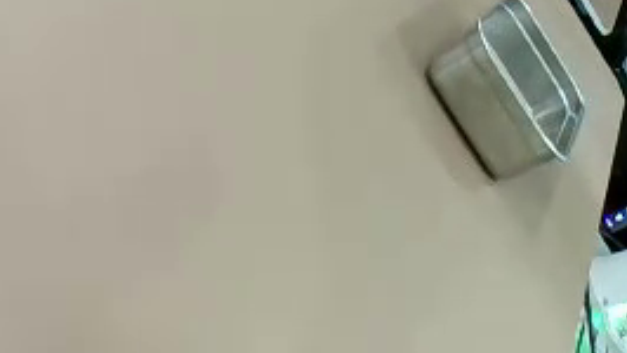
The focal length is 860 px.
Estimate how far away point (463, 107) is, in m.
0.622
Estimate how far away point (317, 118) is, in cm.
47.3
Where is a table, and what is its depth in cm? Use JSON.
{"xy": [45, 76], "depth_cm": 31.0}
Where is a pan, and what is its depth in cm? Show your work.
Position in the image: (507, 85)
Edges: (470, 31), (550, 161)
Span in the image = √((550 − 470)² + (161 − 31)²) = 153 px
Physical span ≈ 11.1 cm
Distance from the camera = focal length × physical span / span in the image = 860 × 11.1 / 153 = 62.4 cm
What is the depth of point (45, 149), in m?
0.294
